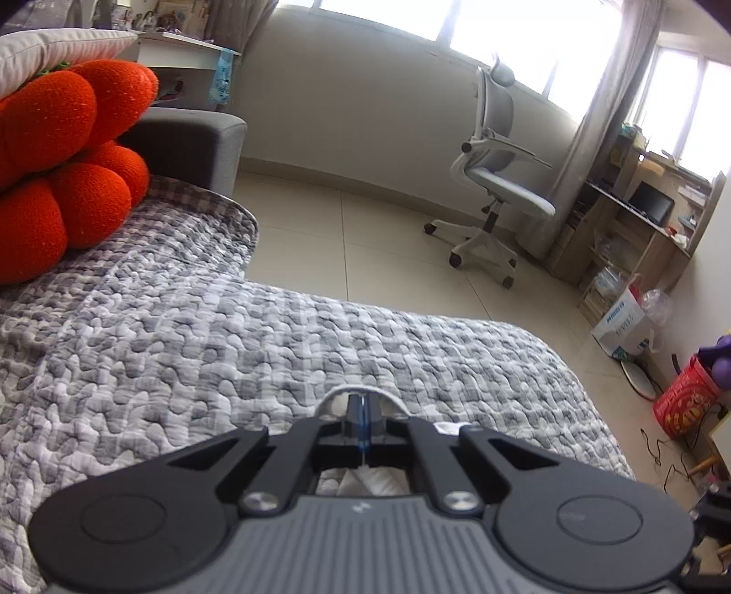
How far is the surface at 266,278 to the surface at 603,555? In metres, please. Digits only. 1.111
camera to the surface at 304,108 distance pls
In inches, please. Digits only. 64.7
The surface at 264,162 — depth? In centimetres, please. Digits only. 181.0
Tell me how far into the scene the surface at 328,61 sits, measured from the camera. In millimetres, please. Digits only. 1485
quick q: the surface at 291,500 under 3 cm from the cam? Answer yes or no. no
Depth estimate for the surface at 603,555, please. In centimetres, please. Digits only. 3.6
